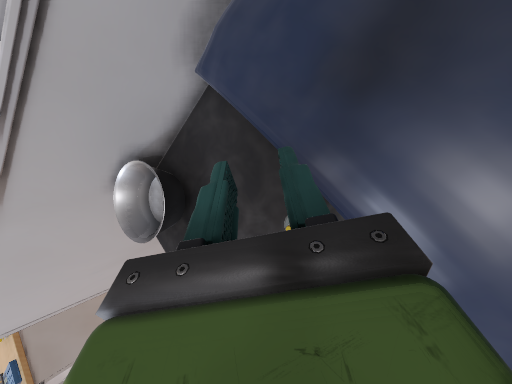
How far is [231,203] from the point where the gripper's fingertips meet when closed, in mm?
35

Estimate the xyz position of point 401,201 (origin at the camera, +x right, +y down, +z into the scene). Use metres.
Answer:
(0.128, 0.008, 0.177)

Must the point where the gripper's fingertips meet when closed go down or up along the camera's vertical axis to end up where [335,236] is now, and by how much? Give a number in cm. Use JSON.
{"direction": "down", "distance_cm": 3.0}

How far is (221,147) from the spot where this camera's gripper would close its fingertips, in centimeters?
24.8

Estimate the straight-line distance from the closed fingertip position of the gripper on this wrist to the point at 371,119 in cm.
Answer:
11.6

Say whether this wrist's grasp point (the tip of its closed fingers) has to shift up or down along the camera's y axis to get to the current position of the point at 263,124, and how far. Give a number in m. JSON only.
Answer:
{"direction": "up", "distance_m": 0.071}

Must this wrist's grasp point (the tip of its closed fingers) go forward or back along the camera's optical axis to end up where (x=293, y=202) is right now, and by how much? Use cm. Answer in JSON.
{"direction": "back", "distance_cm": 5.9}

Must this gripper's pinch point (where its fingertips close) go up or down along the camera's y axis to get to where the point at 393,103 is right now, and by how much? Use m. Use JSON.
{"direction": "up", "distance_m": 0.058}

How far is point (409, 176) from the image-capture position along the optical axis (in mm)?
170

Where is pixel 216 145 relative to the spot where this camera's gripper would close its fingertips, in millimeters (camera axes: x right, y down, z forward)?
(-76, -73, 234)

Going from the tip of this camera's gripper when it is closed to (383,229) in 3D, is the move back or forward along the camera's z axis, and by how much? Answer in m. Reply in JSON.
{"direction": "back", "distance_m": 0.093}

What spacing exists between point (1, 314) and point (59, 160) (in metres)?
0.57

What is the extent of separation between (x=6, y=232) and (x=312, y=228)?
57.7 cm

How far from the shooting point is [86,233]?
0.52 metres

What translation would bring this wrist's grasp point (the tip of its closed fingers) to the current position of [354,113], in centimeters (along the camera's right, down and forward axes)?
(9.1, -5.6, 3.3)

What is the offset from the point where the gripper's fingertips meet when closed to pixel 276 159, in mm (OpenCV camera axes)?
(34, -37, 178)

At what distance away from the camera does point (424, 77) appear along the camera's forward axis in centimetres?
15.7

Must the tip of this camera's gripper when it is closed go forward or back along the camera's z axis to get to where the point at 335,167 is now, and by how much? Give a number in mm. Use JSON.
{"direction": "forward", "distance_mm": 55}

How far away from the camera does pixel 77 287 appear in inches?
27.51

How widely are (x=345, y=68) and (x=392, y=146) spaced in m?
0.08
